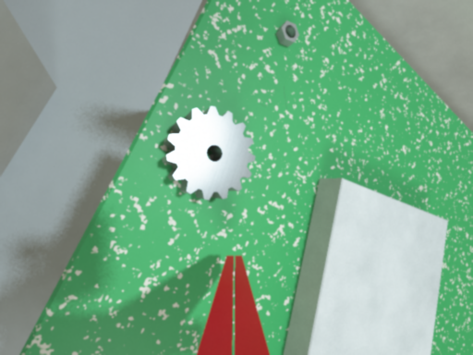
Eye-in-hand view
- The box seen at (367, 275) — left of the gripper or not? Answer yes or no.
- No.
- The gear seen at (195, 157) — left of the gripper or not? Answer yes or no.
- Yes.
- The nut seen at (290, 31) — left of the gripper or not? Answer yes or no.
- No.
